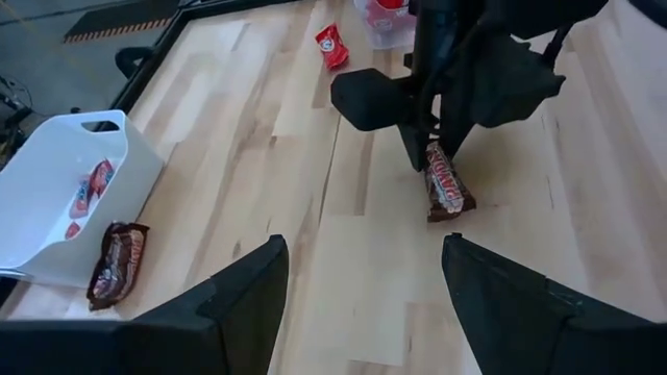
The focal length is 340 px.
* **depth order pixel (x=472, y=35) vs the white bucket seen at (x=52, y=198) - farther:** white bucket seen at (x=52, y=198)
* **more distant: pixel (x=30, y=248) or pixel (x=35, y=22):** pixel (x=35, y=22)
* **pixel (x=341, y=236) z distance from camera (mm):** 322
* **viewer distance to pixel (x=519, y=108) (mm):** 220
* **further back: pixel (x=524, y=220) or pixel (x=144, y=225):** pixel (x=144, y=225)
